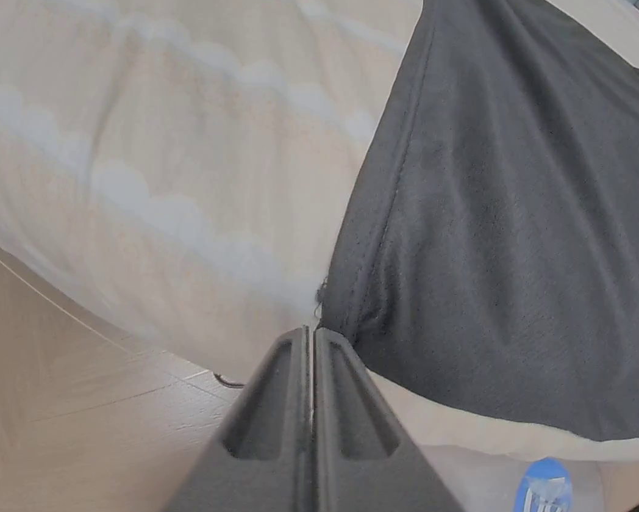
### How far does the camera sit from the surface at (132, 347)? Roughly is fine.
Roughly 45 cm from the viewpoint.

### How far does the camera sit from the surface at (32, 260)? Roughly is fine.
Roughly 14 cm from the viewpoint.

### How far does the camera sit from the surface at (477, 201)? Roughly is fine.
Roughly 13 cm from the viewpoint.

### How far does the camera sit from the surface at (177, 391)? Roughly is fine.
Roughly 45 cm from the viewpoint.

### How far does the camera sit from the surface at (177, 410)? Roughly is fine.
Roughly 45 cm from the viewpoint.

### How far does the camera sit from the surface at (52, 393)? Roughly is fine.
Roughly 40 cm from the viewpoint.

